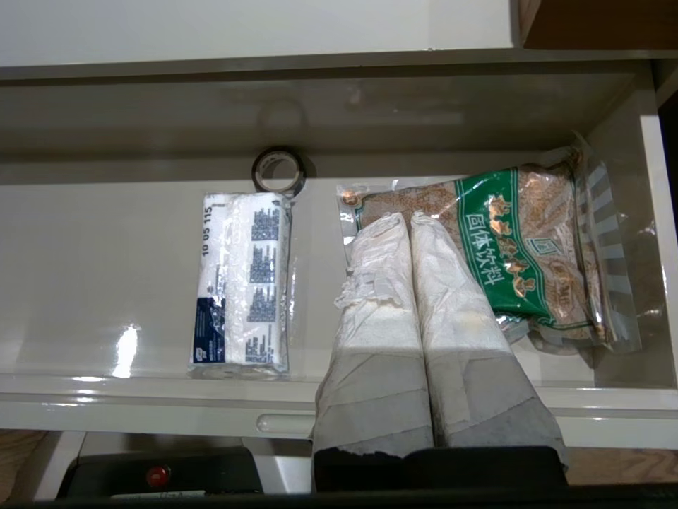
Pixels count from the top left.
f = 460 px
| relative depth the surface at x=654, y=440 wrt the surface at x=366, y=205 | -21.0 centimetres |
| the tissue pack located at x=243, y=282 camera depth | 47.4 centimetres |
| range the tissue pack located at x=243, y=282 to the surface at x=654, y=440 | 37.3 centimetres |
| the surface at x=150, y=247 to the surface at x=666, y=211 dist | 52.3 centimetres |
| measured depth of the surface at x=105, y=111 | 45.4 centimetres |
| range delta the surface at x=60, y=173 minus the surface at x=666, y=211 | 23.5 centimetres |
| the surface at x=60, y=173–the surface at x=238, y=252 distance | 28.0 centimetres |
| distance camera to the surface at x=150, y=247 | 54.6 centimetres |
